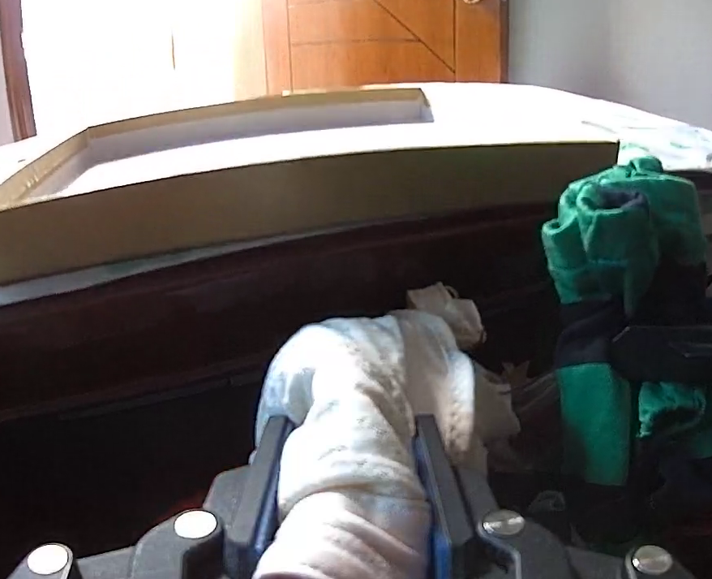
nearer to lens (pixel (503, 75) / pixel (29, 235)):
pixel (29, 235)
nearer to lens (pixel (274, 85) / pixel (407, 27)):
pixel (407, 27)
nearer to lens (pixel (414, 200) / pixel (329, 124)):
pixel (414, 200)
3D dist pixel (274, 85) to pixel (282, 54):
10.6cm
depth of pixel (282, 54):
133.9cm
